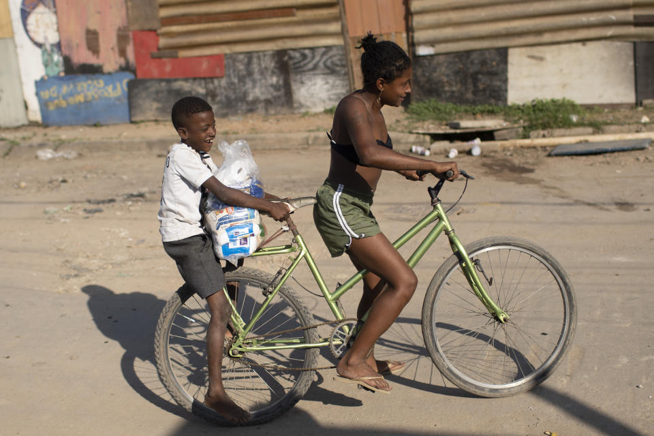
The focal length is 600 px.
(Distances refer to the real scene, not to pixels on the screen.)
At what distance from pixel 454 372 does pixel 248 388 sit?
1.16m

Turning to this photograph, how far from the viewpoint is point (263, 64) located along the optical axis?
12.3 meters

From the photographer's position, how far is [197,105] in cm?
298

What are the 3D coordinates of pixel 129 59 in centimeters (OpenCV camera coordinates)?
(-412, -331, 1262)

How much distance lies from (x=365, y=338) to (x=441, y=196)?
164 inches

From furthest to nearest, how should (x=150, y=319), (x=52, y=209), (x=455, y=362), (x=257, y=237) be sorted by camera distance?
(x=52, y=209)
(x=150, y=319)
(x=455, y=362)
(x=257, y=237)

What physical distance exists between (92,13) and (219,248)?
1132cm

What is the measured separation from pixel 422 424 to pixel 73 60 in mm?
12208

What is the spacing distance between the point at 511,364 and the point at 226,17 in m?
10.4

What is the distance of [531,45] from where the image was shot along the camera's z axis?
10.9 metres

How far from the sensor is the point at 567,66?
1080cm

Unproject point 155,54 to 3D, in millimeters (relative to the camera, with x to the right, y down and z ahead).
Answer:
(-3534, -3380, 12461)

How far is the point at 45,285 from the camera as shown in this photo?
16.9 ft

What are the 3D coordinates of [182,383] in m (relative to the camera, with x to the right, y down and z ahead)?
(-0.80, 0.92, 3.35)

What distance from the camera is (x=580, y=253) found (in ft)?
16.8

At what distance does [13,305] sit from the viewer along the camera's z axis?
4.75 m

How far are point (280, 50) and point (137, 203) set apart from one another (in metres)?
5.98

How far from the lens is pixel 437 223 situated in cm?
324

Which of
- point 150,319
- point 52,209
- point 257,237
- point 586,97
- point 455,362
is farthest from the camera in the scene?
point 586,97

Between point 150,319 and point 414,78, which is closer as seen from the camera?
point 150,319

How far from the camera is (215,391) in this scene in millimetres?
3119

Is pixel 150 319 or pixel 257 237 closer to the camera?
pixel 257 237

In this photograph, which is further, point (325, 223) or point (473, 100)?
point (473, 100)
